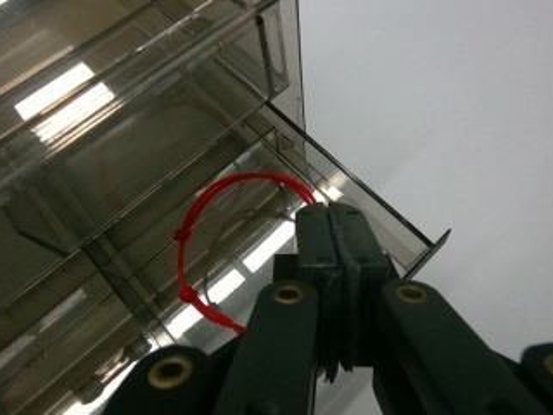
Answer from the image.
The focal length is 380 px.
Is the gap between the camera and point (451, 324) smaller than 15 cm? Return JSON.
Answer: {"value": true}
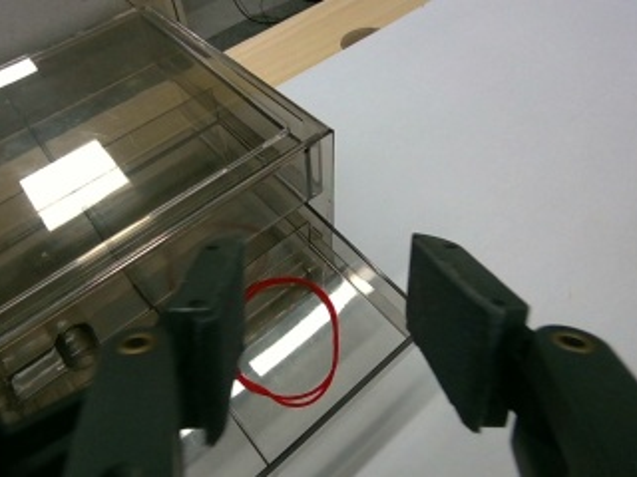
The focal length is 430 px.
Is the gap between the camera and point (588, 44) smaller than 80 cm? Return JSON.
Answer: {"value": true}
